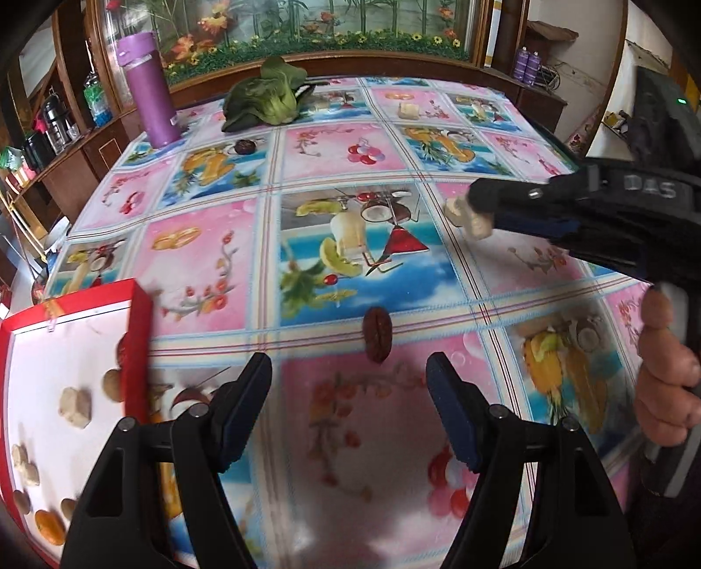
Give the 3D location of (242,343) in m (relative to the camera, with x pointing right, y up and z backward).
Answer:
(-0.065, -0.034, -0.154)

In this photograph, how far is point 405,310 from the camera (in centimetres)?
16.7

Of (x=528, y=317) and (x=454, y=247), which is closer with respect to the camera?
(x=528, y=317)

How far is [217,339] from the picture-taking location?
0.509 ft

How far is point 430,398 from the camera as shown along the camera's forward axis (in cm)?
13.6

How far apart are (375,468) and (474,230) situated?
137 mm

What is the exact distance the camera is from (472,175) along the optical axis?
25.1 centimetres

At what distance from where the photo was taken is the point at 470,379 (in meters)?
0.141

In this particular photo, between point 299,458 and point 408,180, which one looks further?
point 408,180

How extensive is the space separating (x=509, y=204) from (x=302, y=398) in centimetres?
14.6

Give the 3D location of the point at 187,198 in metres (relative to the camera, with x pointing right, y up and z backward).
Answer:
(-0.167, 0.094, -0.234)

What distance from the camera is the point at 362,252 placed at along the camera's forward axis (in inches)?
7.56

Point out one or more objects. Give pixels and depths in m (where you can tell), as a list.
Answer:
- tall purple bottle (149, 90)
- red box (139, 350): 0.136 m
- leafy green vegetable (263, 99): 0.273 m
- wrinkly brown date-like fruit (377, 334): 0.145 m

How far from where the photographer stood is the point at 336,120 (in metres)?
0.322

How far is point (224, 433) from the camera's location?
0.067 meters

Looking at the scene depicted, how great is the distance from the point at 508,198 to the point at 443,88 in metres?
0.475

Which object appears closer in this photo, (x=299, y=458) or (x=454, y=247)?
(x=299, y=458)
